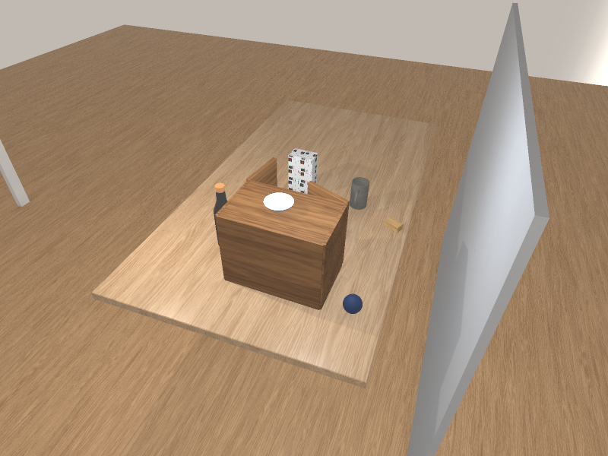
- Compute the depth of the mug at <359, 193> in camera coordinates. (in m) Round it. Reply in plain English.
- It's roughly 1.6 m from the lens.
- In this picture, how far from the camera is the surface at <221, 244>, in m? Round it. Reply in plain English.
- Around 1.2 m.
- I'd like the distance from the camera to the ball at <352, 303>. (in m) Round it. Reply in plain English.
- Roughly 1.2 m from the viewpoint.
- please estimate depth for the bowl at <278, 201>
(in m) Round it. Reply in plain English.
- Its depth is about 1.2 m.
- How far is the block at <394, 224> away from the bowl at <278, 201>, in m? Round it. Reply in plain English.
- About 0.5 m.
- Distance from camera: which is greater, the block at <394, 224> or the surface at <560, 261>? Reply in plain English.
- The surface at <560, 261> is further.
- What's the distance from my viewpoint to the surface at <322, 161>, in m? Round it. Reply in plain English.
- The surface at <322, 161> sits about 1.9 m away.
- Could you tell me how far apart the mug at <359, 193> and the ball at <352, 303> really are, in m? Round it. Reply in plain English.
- Around 0.5 m.
